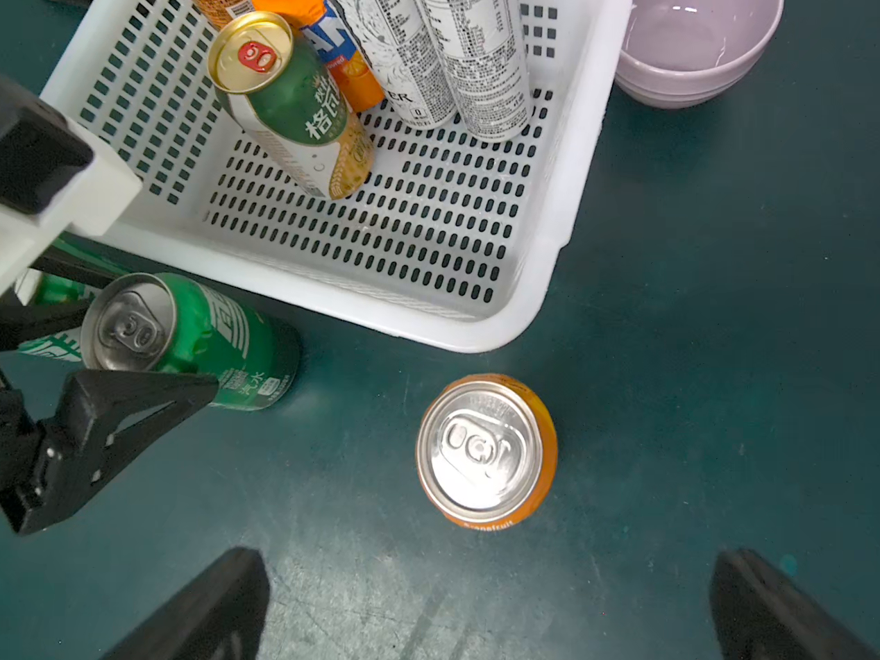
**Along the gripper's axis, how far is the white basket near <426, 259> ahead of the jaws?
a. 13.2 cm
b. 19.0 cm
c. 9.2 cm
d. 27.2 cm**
d. 27.2 cm

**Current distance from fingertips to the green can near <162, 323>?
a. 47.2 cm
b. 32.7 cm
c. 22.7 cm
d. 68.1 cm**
c. 22.7 cm

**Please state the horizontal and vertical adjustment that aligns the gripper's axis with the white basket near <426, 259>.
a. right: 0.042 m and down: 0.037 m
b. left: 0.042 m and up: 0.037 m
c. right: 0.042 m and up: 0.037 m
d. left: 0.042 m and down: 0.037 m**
d. left: 0.042 m and down: 0.037 m

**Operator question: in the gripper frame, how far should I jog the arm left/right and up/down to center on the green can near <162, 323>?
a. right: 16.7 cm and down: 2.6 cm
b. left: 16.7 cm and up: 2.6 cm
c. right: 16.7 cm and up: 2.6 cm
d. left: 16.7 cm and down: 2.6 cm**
d. left: 16.7 cm and down: 2.6 cm

